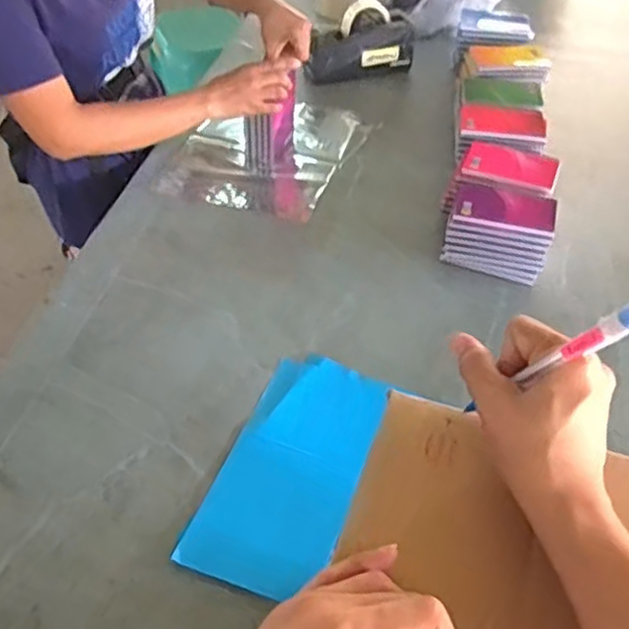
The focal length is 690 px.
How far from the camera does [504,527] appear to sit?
1.198 feet

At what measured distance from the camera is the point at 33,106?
37.74 inches

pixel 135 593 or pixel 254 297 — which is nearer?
pixel 135 593

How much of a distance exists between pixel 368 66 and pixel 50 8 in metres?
0.63

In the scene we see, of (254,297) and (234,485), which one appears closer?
(234,485)

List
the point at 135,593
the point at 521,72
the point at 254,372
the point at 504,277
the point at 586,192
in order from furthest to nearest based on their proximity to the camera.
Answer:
the point at 521,72 > the point at 586,192 > the point at 504,277 > the point at 254,372 > the point at 135,593

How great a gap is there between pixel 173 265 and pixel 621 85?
1020 mm

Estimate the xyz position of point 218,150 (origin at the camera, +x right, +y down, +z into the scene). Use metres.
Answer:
(-0.181, -0.307, 1.320)

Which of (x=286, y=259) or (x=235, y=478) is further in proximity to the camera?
(x=286, y=259)

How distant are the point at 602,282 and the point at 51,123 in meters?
0.80

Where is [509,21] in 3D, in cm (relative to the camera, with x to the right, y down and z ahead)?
(41.2, -61.7, 146.0)

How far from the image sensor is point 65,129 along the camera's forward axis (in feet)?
3.30

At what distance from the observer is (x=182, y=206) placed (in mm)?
1099

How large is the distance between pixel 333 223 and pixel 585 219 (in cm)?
38.8

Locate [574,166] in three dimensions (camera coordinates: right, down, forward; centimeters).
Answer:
(44.4, -25.3, 117.2)

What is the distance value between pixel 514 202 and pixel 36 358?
2.106 ft

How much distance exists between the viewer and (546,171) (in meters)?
1.02

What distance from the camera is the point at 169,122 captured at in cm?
107.7

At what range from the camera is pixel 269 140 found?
1.15 metres

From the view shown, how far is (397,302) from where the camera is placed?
3.059 ft

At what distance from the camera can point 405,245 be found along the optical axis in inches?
40.10

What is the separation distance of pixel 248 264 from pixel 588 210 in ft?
1.76

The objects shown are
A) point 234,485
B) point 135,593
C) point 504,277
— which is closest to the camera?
point 135,593
